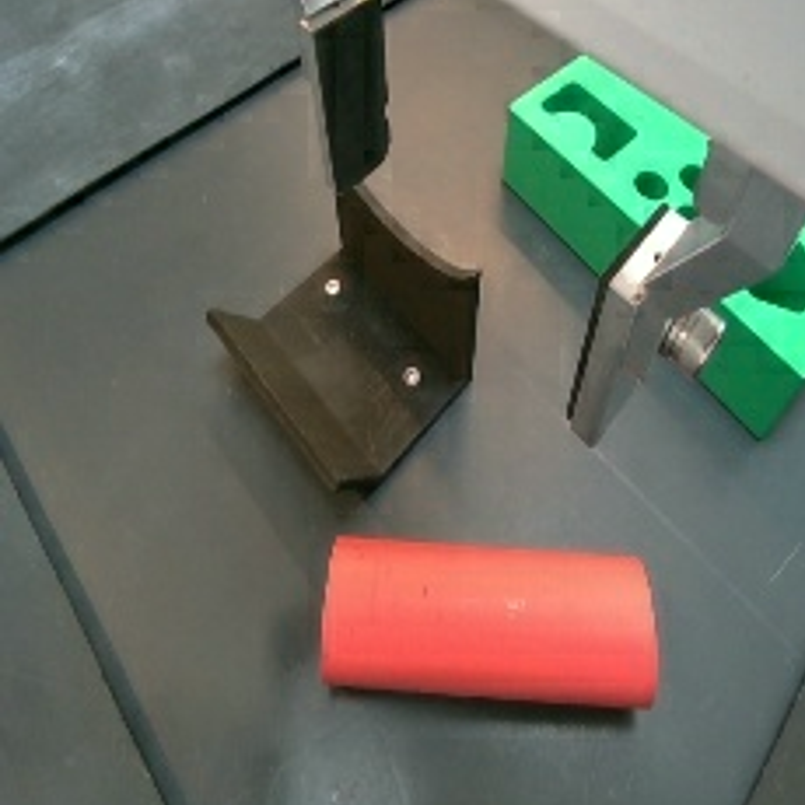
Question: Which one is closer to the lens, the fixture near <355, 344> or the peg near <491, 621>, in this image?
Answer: the peg

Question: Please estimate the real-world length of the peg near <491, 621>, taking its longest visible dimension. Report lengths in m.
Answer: ~0.151m

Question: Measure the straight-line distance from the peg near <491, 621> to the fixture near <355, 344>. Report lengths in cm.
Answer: ~16.1cm

